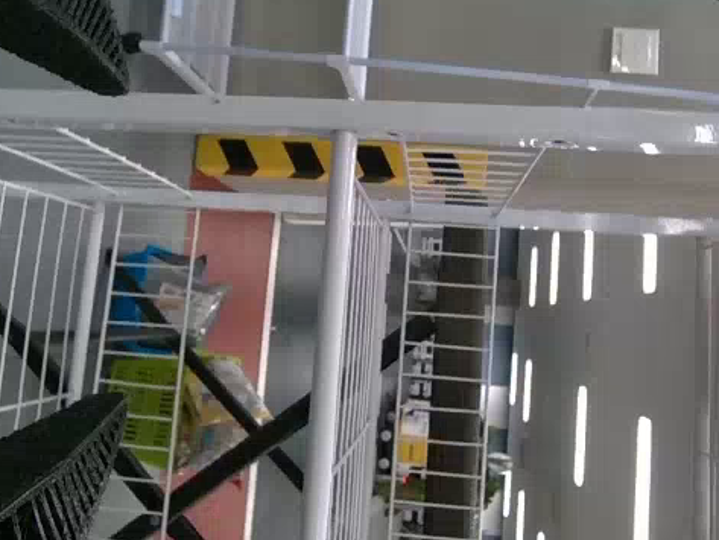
Distance between pixel (614, 195) and the white plate at pixel (636, 50) please
A rough figure will do. 38 cm.
Which is at a greater distance from the camera, pixel (470, 511) or the white plate at pixel (636, 50)? The white plate at pixel (636, 50).
Can you tell how far pixel (344, 114) is from the camera? A rough figure will do. 29 cm.
How do pixel (478, 26) and pixel (342, 143) compare, which is closer to the camera? Pixel (342, 143).
Is it pixel (453, 400) or pixel (614, 195) that's closer to the camera? Pixel (453, 400).
Estimate depth: pixel (671, 168). A rough figure will do. 147 cm.
